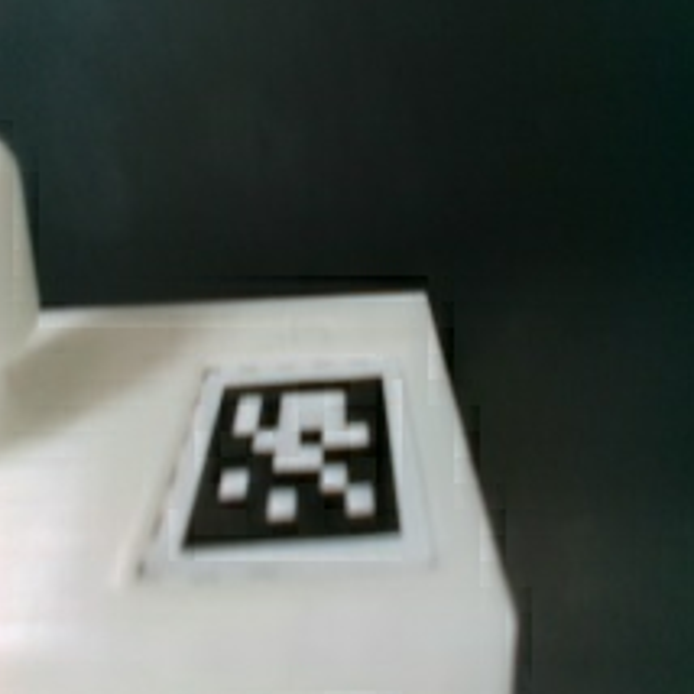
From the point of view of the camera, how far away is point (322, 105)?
0.320 feet

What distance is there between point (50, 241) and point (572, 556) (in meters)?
0.11

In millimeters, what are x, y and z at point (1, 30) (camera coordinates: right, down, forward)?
(-66, -34, 99)

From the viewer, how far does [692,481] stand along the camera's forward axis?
0.10 meters

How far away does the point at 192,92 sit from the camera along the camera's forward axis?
9.8 centimetres

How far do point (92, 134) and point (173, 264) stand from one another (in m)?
0.02

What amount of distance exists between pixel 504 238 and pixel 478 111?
15 millimetres

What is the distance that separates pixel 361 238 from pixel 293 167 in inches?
0.60

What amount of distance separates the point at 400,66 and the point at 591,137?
37 millimetres

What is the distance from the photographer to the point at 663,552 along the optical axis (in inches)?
4.25

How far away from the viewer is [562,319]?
101mm

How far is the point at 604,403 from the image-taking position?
0.10 meters

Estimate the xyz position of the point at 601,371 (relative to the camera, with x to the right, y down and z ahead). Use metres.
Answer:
(0.051, 0.003, 0.103)

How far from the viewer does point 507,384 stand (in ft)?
0.34

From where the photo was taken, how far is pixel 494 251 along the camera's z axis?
0.10 m

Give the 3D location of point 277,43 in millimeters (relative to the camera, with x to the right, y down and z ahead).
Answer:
(-13, -32, 96)

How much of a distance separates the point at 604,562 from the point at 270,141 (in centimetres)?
8.5

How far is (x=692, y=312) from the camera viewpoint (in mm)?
100
